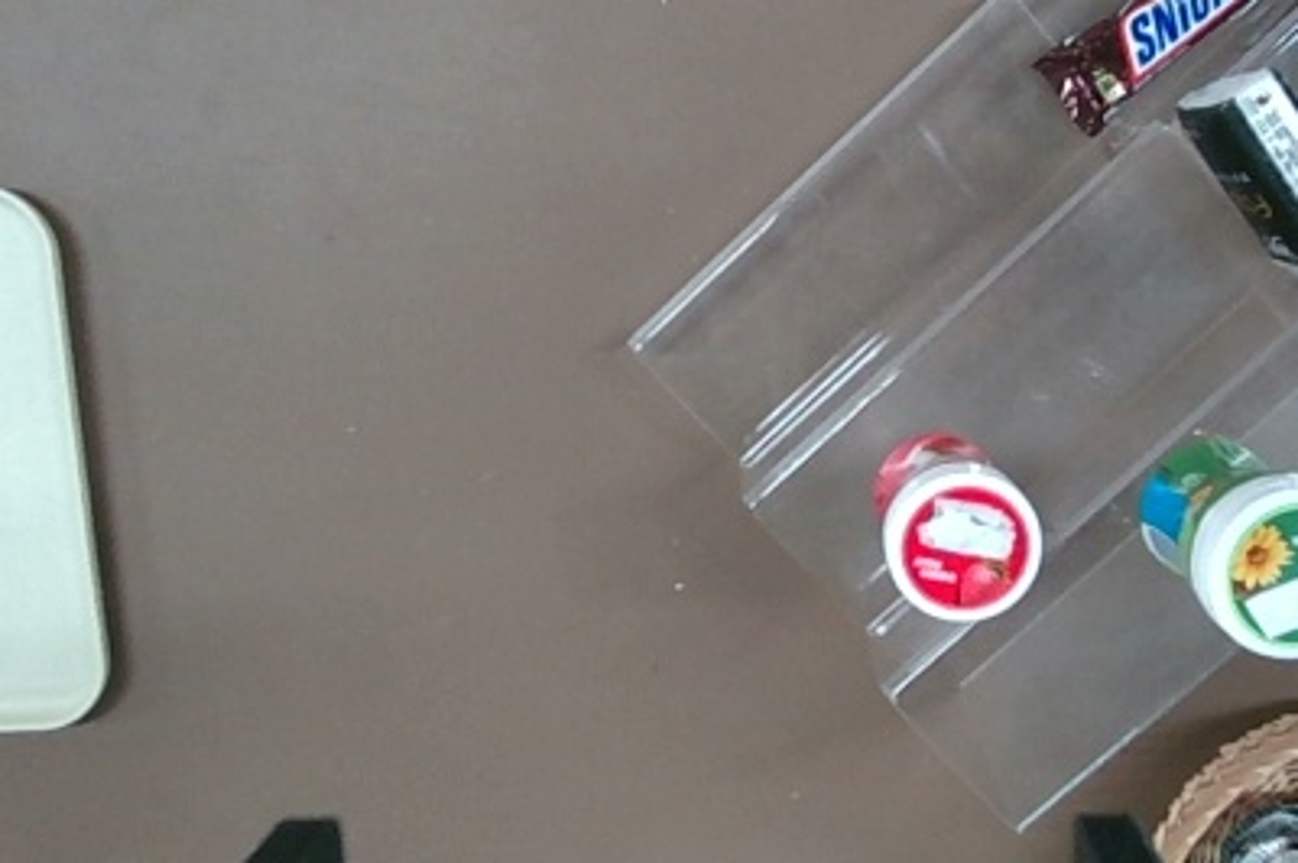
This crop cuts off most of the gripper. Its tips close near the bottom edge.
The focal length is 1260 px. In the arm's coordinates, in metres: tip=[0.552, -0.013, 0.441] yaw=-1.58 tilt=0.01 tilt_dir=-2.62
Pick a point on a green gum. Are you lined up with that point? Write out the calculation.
Green gum: pixel (1260, 556)
Going straight down, the gripper lands at: (773, 380)
Gap right in the image: about 0.148 m
Gap up in the image: about -0.029 m
Image right, in the arm's axes = (cos(yaw), sin(yaw)) = (cos(-1.58), sin(-1.58)) = (-0.009, -1.000)
Image up, in the arm's axes = (-sin(yaw), cos(yaw)) = (1.000, -0.009)
Move = gap right * image right + gap up * image up = 0.148 * (-0.009, -1.000) + (-0.029) * (1.000, -0.009) = (-0.030, -0.148) m
Goal = tip + move = (0.552, -0.013) + (-0.030, -0.148) = (0.522, -0.161) m
Distance to move = sqrt((-0.030)^2 + (-0.148)^2) = 0.151 m
Lined up (within 0.02 m)? 0.151 >= 0.02, so no
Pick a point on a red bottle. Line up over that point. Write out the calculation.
Red bottle: pixel (965, 530)
Going straight down, the gripper lands at: (773, 380)
Gap right in the image: about 0.068 m
Gap up in the image: about -0.033 m
Image right, in the arm's axes = (cos(yaw), sin(yaw)) = (cos(-1.58), sin(-1.58)) = (-0.009, -1.000)
Image up, in the arm's axes = (-sin(yaw), cos(yaw)) = (1.000, -0.009)
Move = gap right * image right + gap up * image up = 0.068 * (-0.009, -1.000) + (-0.033) * (1.000, -0.009) = (-0.034, -0.068) m
Goal = tip + move = (0.552, -0.013) + (-0.034, -0.068) = (0.518, -0.081) m
Distance to move = sqrt((-0.034)^2 + (-0.068)^2) = 0.076 m
Lined up before moving (within 0.02 m)? 0.076 >= 0.02, so no
